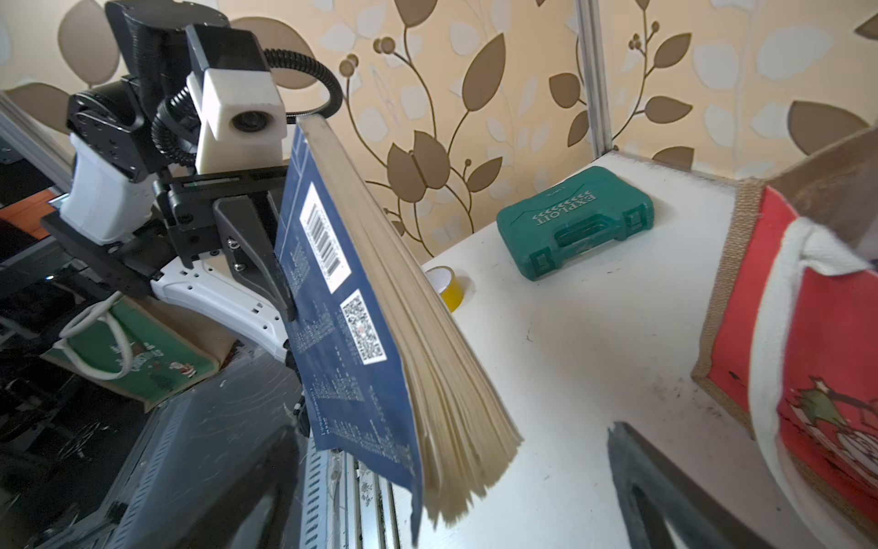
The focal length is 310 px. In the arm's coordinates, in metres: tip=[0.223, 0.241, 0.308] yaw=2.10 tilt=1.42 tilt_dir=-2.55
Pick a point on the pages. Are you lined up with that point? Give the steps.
Pages: at (451, 441)
Where the gripper would land if lowered vertically: below the image
Error right in the image: about -0.008 m
Error up in the image: about 0.013 m
Image right, in the arm's axes = (cos(yaw), sin(yaw)) = (cos(2.10), sin(2.10)) = (-0.505, 0.863)
Image up, in the arm's axes = (-sin(yaw), cos(yaw)) = (-0.863, -0.505)
Move = error right * image right + error up * image up = -0.008 * (-0.505, 0.863) + 0.013 * (-0.863, -0.505) = (-0.007, -0.013) m
Goal = tip + move = (0.223, 0.241) + (-0.007, -0.013) = (0.216, 0.228) m
Distance to move = sqrt((-0.007)^2 + (-0.013)^2) = 0.015 m
Lined up (within 0.02 m)? 0.015 < 0.02, so yes
